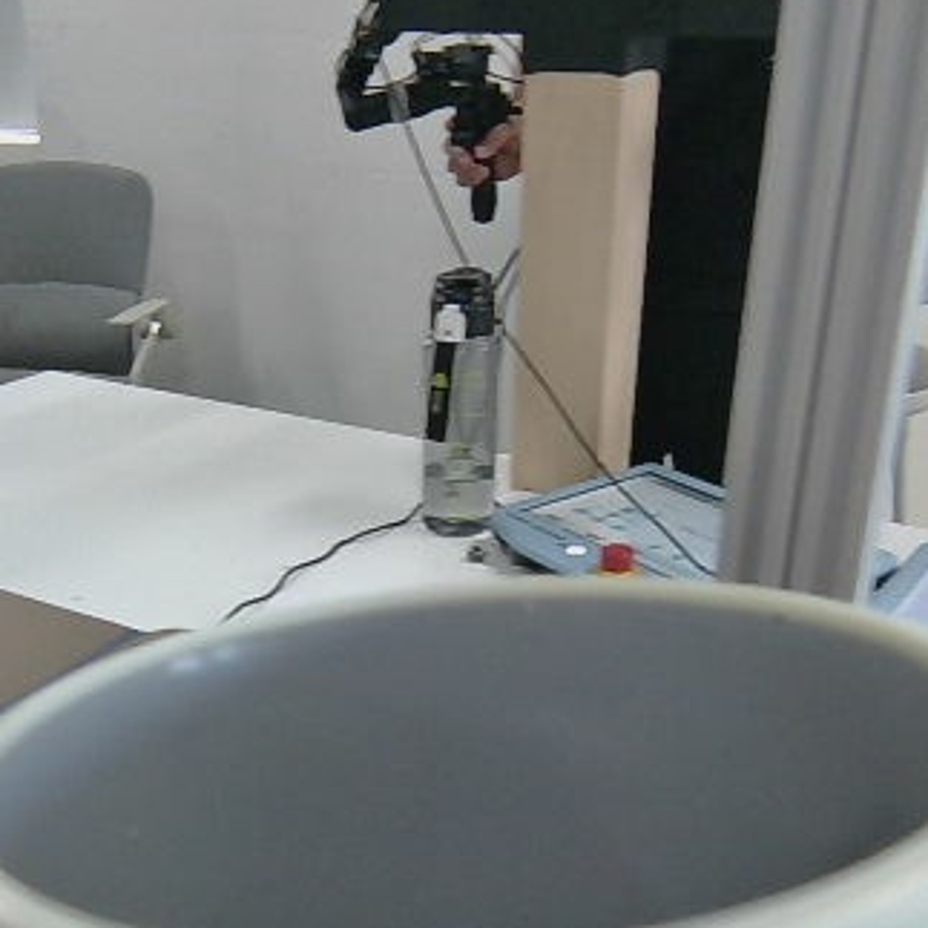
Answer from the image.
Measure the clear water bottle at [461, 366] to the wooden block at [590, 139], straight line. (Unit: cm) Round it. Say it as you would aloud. twenty-four centimetres
